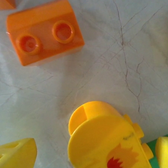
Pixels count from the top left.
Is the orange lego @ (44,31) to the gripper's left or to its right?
Pretty sure it's left.
